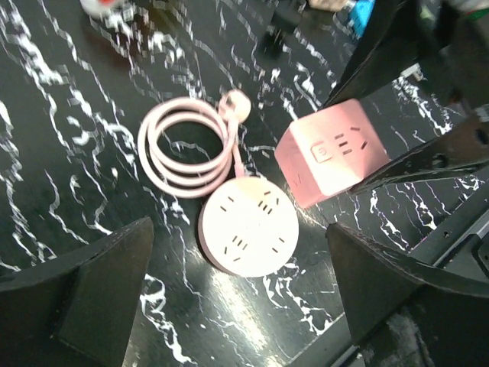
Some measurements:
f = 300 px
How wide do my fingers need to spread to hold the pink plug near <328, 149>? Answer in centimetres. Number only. 7.7
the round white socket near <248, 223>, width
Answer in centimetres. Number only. 10.3
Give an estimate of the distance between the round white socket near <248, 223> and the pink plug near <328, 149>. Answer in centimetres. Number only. 12.0
